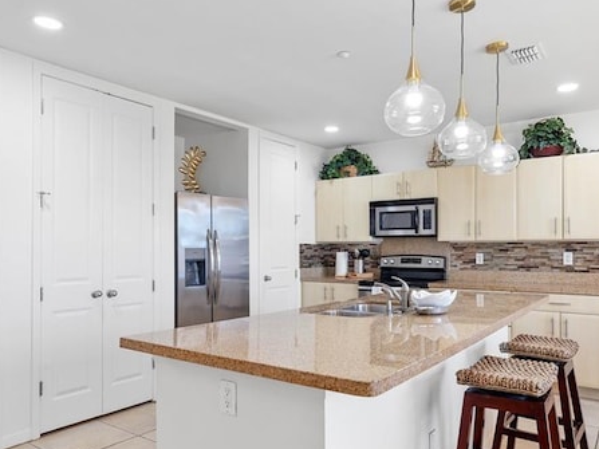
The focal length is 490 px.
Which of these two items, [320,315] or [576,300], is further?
[576,300]

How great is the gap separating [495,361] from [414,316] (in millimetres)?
414

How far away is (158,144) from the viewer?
3.94 metres

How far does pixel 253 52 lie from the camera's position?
10.2ft

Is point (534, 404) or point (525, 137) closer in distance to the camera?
point (534, 404)

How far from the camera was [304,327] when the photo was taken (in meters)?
2.04

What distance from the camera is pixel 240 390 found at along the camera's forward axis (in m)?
1.58

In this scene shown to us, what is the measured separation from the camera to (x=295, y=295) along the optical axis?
5.44 meters

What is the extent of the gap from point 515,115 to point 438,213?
3.65 feet

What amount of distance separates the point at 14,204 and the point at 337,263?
3.53 metres

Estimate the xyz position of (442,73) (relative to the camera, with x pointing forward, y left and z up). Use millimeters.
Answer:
(3442, -976, 1028)

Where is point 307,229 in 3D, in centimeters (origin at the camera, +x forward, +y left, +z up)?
(569, -9, -7)

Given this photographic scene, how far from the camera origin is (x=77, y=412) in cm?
331

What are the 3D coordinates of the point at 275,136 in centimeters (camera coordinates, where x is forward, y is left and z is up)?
(523, 26, 92)

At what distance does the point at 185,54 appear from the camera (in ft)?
10.2

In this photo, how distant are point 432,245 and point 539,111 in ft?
5.32

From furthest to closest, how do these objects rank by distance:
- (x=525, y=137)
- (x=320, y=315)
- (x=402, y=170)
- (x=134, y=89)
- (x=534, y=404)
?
(x=402, y=170)
(x=525, y=137)
(x=134, y=89)
(x=320, y=315)
(x=534, y=404)

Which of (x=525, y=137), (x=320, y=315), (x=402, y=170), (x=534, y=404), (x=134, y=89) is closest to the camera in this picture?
(x=534, y=404)

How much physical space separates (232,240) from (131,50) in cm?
194

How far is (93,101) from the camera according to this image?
11.5 ft

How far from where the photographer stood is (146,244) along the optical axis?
3794mm

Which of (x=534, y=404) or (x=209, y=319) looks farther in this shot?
(x=209, y=319)

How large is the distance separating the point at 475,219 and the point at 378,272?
1335 mm
